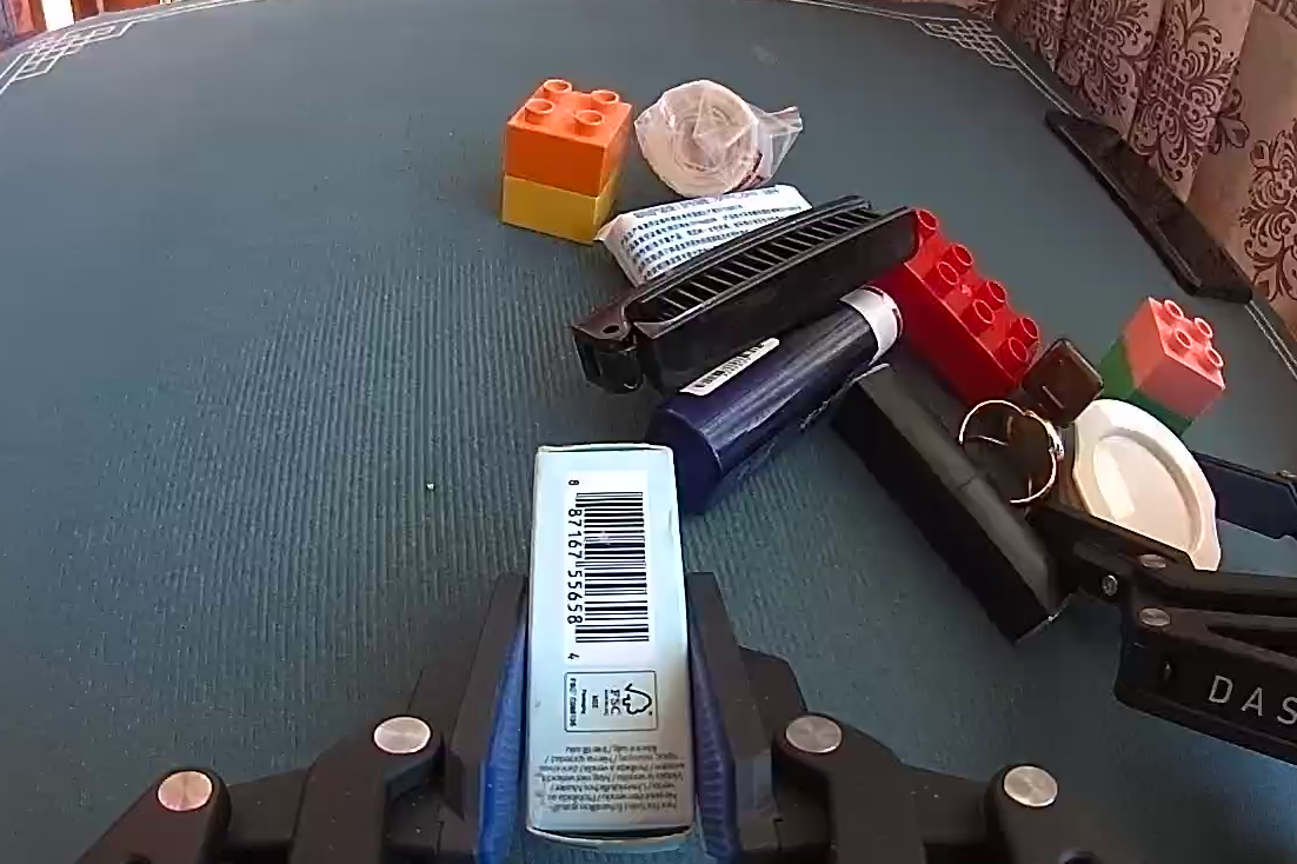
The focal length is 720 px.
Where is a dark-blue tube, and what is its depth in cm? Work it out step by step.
Position in the image: (750, 404)
Opposite edges: (743, 353), (805, 426)
Size in the image = sqrt((805 - 743)^2 + (426 - 353)^2) = 96 px
Physical size: about 2.3 cm
Distance from the camera = focal length * physical size / size in the image = 720 * 2.3 / 96 = 17.2 cm
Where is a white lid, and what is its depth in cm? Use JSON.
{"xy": [1136, 478], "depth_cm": 16.7}
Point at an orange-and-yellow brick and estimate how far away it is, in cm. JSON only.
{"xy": [566, 138], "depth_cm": 20.3}
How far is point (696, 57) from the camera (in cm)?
34.4
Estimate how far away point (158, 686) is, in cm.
12.7
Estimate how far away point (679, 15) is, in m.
0.383
